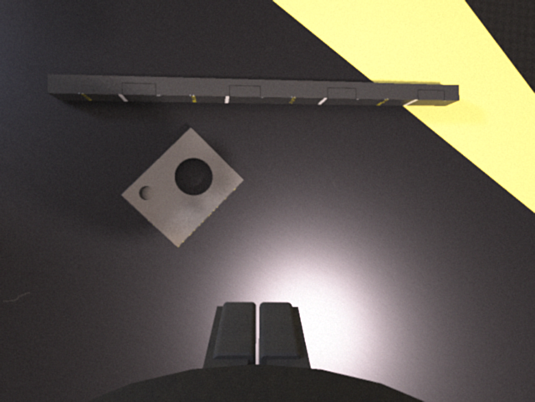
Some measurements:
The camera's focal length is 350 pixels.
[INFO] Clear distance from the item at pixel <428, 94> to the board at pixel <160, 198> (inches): 0.7
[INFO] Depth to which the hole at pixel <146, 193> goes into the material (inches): 0.4
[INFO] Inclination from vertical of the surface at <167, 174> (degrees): 90
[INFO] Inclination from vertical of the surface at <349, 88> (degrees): 90
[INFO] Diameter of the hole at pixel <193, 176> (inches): 0.9
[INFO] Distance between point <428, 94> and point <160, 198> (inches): 7.7
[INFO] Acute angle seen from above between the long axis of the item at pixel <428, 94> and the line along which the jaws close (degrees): 2
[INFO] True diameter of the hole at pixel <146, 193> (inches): 0.4
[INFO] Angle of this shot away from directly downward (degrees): 9
